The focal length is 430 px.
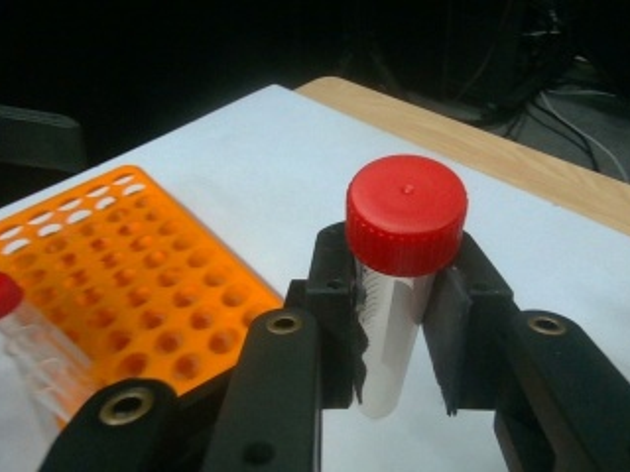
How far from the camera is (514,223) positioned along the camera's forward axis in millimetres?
345

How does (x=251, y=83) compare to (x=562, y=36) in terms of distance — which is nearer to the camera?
(x=251, y=83)

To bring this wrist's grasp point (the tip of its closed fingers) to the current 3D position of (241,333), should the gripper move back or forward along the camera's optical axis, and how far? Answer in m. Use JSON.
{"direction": "forward", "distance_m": 0.132}

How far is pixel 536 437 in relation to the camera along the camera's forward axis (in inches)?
2.44

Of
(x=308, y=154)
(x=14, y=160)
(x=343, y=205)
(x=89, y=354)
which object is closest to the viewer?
(x=14, y=160)

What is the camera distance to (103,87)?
96.9 cm

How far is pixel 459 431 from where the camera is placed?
0.768ft

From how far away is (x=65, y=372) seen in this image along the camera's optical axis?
19.2 centimetres

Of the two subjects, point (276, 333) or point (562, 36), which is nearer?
point (276, 333)

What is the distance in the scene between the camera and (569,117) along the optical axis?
1582 mm

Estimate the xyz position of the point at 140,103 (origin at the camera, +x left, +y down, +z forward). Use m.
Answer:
(0.415, -0.319, 1.055)

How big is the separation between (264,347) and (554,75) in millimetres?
2074

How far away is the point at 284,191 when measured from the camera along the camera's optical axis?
41.6cm

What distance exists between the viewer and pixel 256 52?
1.324 meters

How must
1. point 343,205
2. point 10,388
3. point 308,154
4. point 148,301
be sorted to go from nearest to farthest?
point 148,301 → point 10,388 → point 343,205 → point 308,154

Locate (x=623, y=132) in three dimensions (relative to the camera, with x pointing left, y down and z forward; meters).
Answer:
(-1.125, -0.378, 1.469)

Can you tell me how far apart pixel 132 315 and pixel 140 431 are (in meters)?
0.231

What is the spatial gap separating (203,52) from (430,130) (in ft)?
2.852

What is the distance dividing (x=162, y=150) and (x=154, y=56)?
67.4cm

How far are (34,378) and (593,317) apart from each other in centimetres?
31.3

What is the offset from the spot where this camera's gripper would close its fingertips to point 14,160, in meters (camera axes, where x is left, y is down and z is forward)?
(0.157, -0.042, 0.098)

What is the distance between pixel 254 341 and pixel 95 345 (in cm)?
22.5

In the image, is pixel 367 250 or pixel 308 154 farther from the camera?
pixel 308 154

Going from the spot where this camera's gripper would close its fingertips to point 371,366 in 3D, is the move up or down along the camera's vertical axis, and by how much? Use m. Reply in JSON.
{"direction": "down", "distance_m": 0.023}

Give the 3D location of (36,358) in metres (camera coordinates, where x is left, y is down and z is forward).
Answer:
(0.116, 0.052, 0.187)

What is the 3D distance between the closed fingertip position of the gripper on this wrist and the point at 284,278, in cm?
22.9

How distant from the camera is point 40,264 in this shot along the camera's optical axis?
30.7 cm
